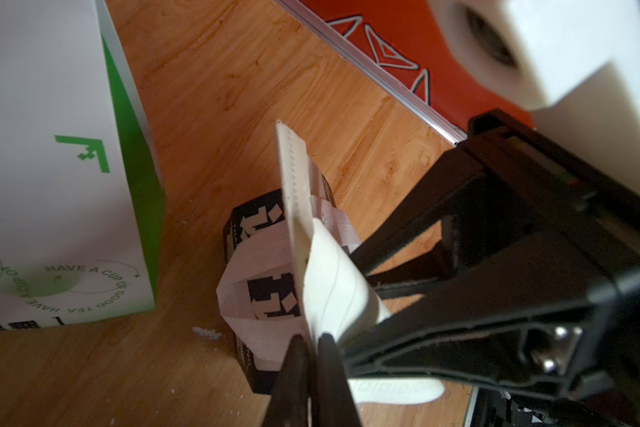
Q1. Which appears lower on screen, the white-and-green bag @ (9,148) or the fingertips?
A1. the fingertips

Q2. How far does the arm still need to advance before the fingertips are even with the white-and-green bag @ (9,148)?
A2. 2.3 inches

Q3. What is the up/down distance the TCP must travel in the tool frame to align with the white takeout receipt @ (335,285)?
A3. 0.5 inches up

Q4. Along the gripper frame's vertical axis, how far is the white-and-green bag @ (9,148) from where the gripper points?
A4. 1.5 inches up

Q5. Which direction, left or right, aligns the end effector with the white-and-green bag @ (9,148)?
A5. left

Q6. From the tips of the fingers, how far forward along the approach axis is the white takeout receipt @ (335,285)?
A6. 0.5 inches

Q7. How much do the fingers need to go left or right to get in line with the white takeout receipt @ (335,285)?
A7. 0.3 inches right

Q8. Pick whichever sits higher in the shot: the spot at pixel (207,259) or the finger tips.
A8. the spot at pixel (207,259)

